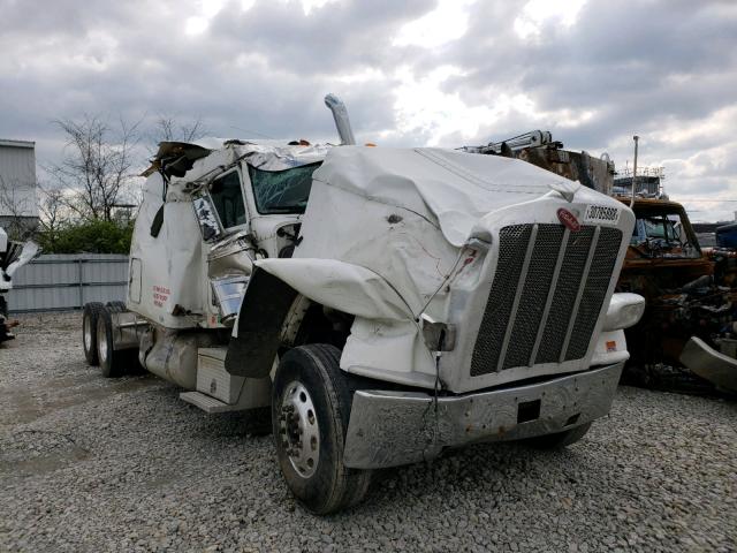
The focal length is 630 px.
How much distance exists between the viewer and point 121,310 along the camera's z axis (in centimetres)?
875

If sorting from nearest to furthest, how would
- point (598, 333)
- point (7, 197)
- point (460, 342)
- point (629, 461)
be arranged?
point (460, 342) < point (598, 333) < point (629, 461) < point (7, 197)

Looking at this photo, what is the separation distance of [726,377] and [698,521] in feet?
10.4

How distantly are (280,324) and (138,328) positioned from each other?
14.1 ft

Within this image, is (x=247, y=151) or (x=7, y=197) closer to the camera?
(x=247, y=151)

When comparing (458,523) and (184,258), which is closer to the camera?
(458,523)

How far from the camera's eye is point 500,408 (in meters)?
3.35

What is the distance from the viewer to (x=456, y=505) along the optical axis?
12.6ft

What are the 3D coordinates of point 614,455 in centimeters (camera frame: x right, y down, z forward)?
(188, 137, 480)

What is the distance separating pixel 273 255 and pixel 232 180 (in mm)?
1132

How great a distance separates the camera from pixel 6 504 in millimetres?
4156

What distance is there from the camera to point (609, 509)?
12.5 ft

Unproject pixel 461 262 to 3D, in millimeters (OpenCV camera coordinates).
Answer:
(470, -73, 3191)

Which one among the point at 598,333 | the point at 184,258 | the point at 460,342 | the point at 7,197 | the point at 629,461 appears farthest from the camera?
the point at 7,197

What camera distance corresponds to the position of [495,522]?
3.63 meters

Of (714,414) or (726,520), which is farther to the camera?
(714,414)

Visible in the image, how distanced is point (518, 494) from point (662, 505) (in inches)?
34.3

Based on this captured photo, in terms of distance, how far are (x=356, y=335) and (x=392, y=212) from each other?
74 cm

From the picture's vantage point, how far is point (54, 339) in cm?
1308

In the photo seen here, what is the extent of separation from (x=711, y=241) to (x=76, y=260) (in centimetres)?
1850

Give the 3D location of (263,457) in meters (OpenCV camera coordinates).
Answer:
(-0.80, 1.37, 4.75)

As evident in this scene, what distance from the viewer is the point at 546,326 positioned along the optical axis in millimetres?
3547

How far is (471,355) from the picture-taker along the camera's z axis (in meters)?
3.23
